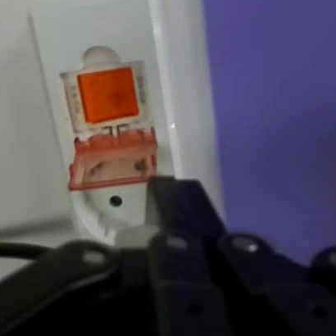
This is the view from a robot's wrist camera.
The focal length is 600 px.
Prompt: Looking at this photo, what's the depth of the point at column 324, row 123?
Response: Maybe 0.275 metres.

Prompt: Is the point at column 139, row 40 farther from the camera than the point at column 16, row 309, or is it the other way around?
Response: the point at column 139, row 40

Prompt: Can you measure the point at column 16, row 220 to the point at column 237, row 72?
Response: About 0.128 metres, straight-line.

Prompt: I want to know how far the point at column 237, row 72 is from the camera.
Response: I'd estimate 0.267 metres.

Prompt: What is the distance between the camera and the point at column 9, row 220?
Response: I'd estimate 0.295 metres.

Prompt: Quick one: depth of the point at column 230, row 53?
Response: Maybe 0.263 metres.

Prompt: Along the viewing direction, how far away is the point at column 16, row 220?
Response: Depth: 0.295 metres.

